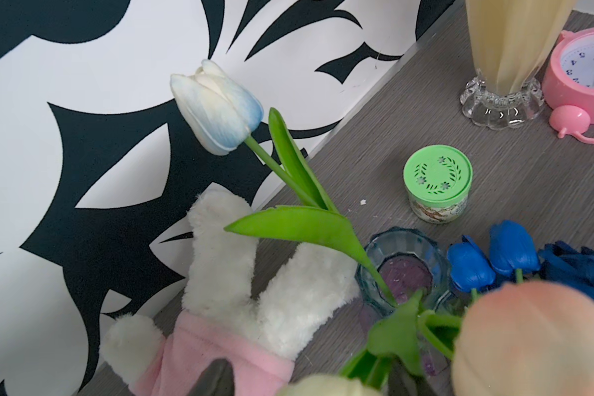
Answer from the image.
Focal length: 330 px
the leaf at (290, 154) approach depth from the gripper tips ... 144 millimeters
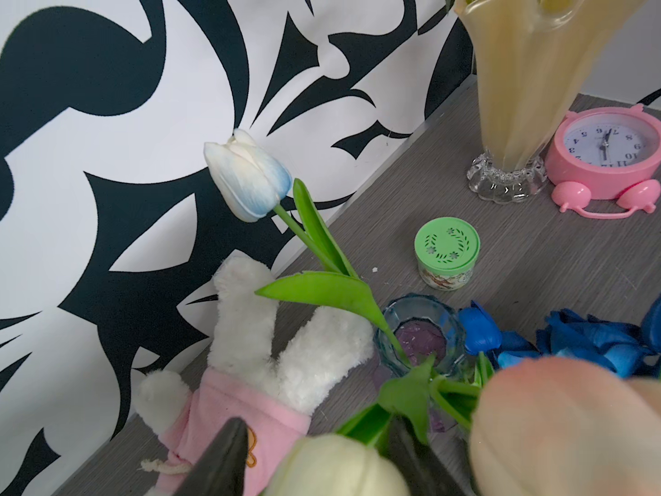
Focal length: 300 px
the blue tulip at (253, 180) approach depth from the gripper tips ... 91 millimeters
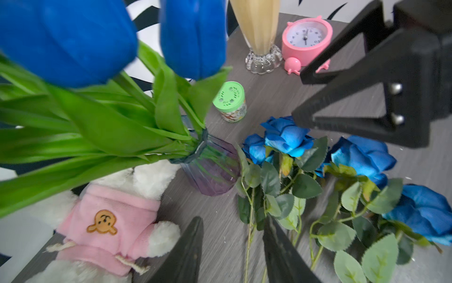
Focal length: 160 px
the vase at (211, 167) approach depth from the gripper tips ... 115 millimeters
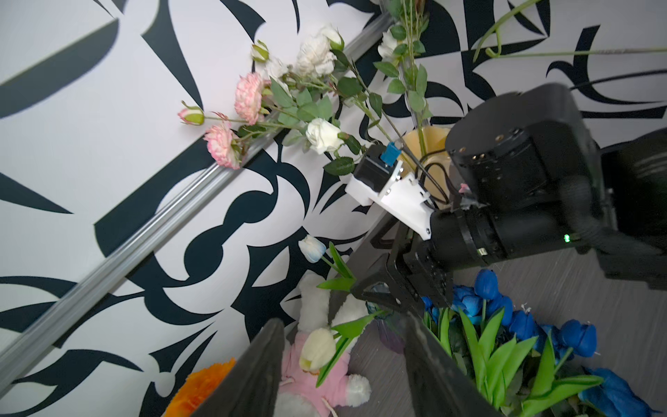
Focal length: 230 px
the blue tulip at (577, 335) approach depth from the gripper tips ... 142 millimeters
